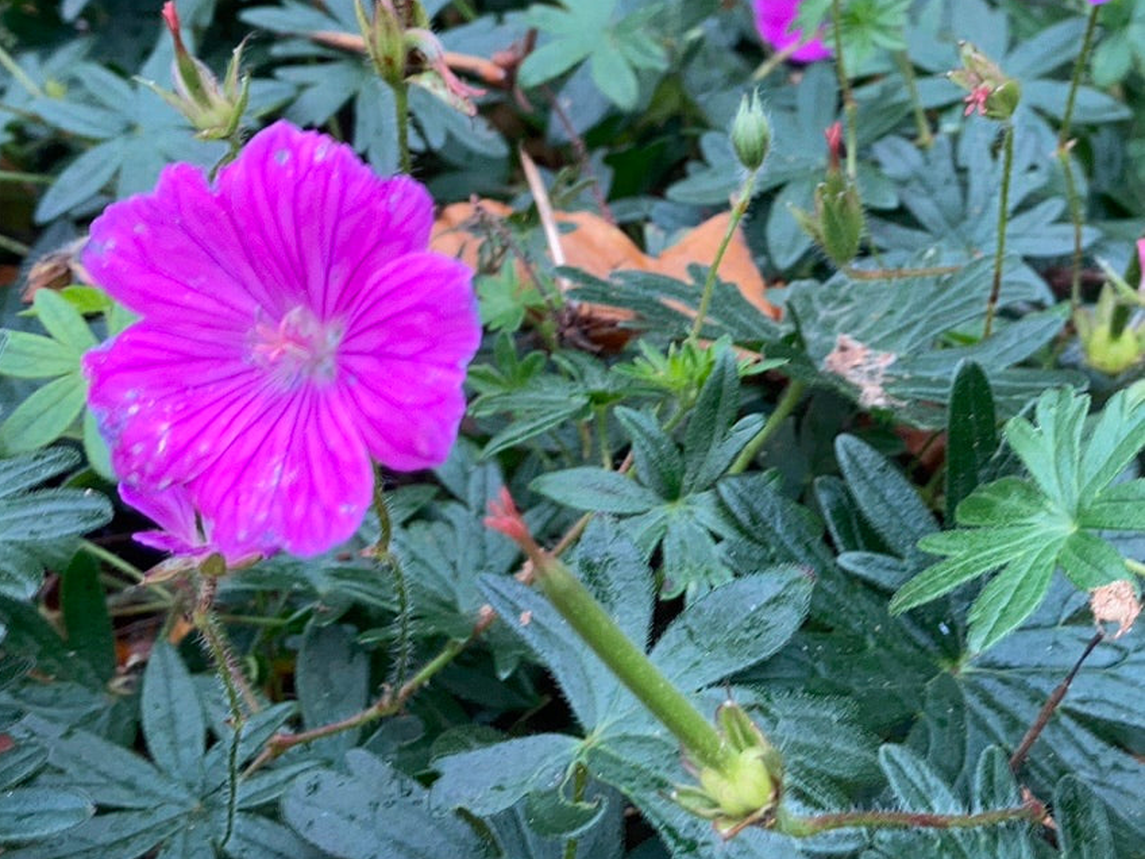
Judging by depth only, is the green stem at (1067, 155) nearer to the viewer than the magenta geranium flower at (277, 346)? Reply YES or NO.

NO.

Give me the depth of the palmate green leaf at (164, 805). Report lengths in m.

Around 0.215 meters.

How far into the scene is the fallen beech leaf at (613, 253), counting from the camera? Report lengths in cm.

Approximately 27.6 centimeters.

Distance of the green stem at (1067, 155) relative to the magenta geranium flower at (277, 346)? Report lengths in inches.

The distance is about 3.9 inches.

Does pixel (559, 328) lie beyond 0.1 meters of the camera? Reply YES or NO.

YES.

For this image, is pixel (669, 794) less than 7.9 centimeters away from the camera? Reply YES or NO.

NO.

